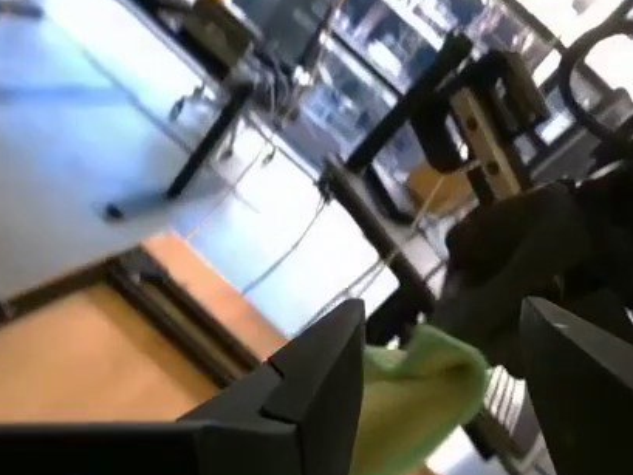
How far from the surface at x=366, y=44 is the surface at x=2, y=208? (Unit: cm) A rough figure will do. I get 220cm.
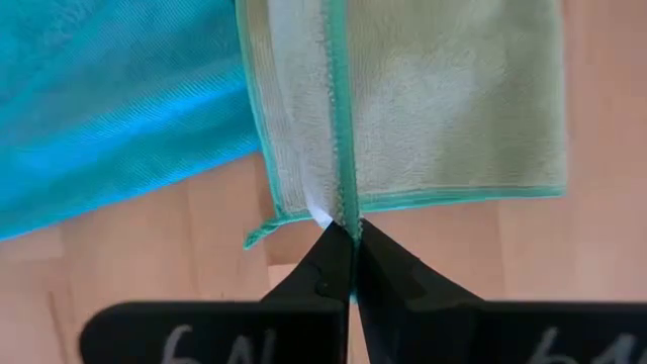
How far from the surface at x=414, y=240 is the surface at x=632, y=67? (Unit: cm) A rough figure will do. I get 15cm.
